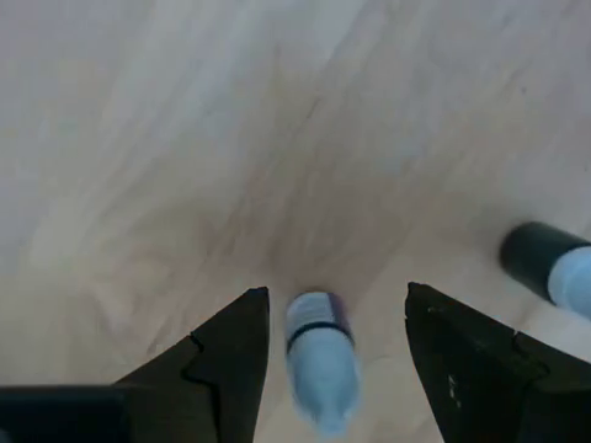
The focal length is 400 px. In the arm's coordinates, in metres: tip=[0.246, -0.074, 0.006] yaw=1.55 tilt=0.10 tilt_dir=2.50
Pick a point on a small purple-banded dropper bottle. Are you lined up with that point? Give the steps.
Small purple-banded dropper bottle: pixel (319, 357)
Where the gripper would land: (334, 294)
Gap right in the picture: about -0.007 m
Gap up in the picture: about -0.005 m
Picture right, in the arm's axes = (cos(yaw), sin(yaw)) = (cos(1.55), sin(1.55)) = (0.021, 1.000)
Picture up, in the arm's axes = (-sin(yaw), cos(yaw)) = (-1.000, 0.021)
Move = gap right * picture right + gap up * picture up = -0.007 * (0.021, 1.000) + (-0.005) * (-1.000, 0.021) = (0.005, -0.007) m
New position = tip + move = (0.246, -0.074) + (0.005, -0.007) = (0.251, -0.081) m
Length of the move = sqrt(0.005^2 + (-0.007)^2) = 0.009 m
Lined up (within 0.02 m)? 0.009 < 0.02, so yes
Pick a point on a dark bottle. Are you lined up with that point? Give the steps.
Dark bottle: pixel (590, 271)
Where the gripper would land: (334, 294)
Gap right in the picture: about 0.057 m
Gap up in the picture: about 0.013 m
Picture right, in the arm's axes = (cos(yaw), sin(yaw)) = (cos(1.55), sin(1.55)) = (0.021, 1.000)
Picture up, in the arm's axes = (-sin(yaw), cos(yaw)) = (-1.000, 0.021)
Move = gap right * picture right + gap up * picture up = 0.057 * (0.021, 1.000) + 0.013 * (-1.000, 0.021) = (-0.012, 0.057) m
New position = tip + move = (0.246, -0.074) + (-0.012, 0.057) = (0.234, -0.017) m
Length of the move = sqrt((-0.012)^2 + 0.057^2) = 0.058 m
Lined up (within 0.02 m)? 0.058 >= 0.02, so no
